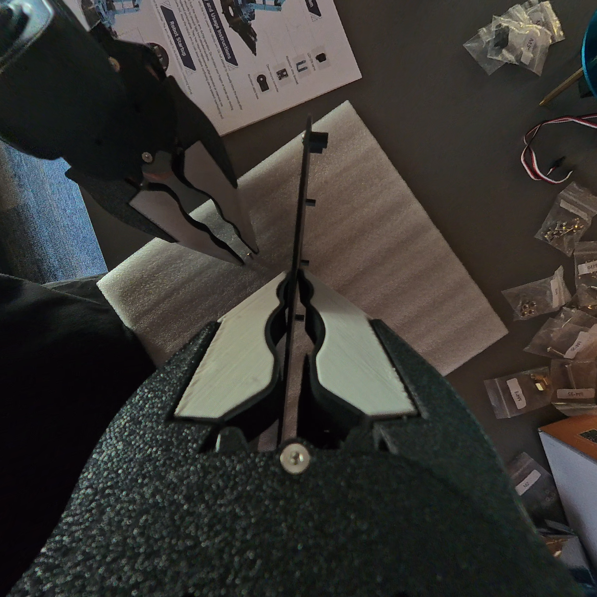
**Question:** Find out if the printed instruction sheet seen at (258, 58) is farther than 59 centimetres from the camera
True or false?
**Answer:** false

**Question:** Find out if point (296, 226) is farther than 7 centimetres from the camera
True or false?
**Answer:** true

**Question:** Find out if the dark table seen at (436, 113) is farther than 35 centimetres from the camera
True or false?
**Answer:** false

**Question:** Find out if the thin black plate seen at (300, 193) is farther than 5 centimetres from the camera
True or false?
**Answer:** true

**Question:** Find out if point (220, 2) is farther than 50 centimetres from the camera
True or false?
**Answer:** false

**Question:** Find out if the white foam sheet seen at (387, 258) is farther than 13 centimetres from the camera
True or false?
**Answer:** true

